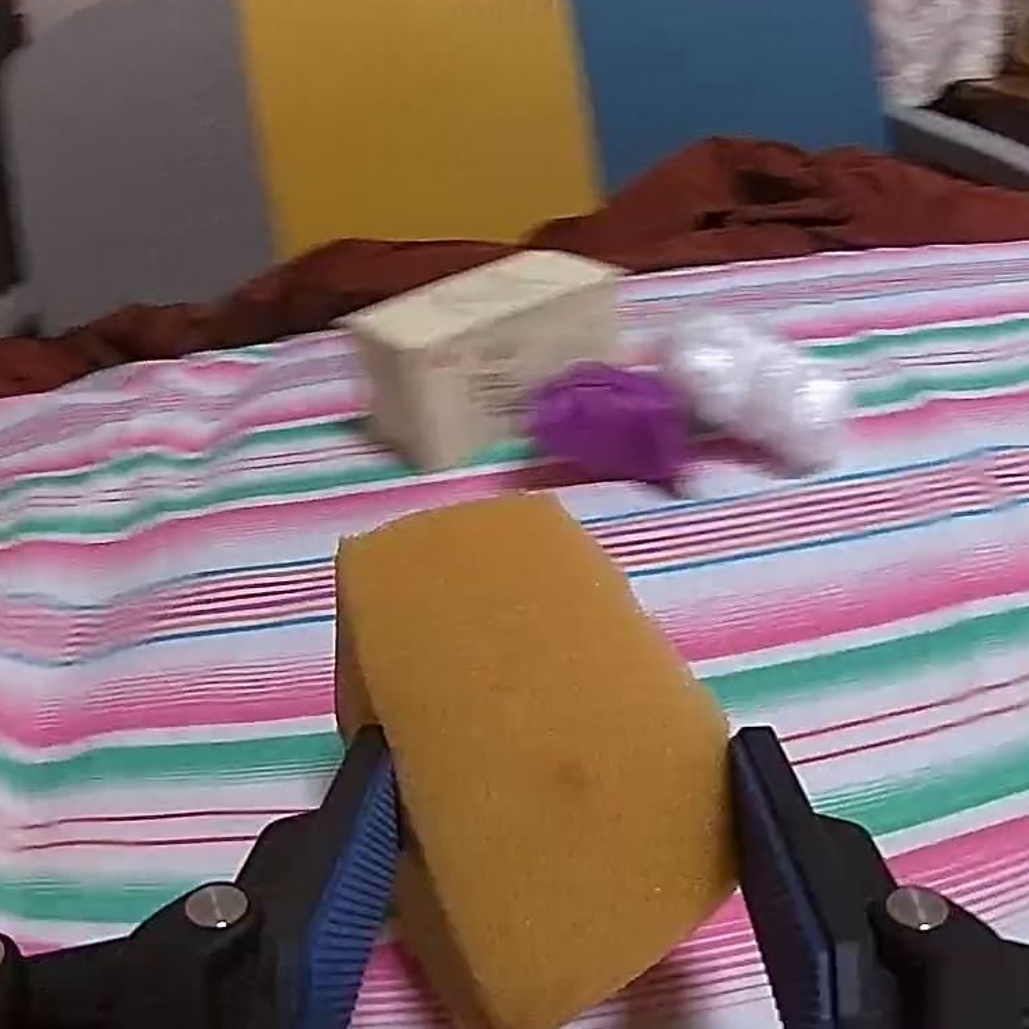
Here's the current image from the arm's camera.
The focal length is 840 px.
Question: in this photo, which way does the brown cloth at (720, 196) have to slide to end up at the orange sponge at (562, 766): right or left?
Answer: Left.

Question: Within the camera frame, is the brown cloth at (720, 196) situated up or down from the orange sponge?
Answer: Up.

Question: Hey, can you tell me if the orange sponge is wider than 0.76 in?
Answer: Yes.

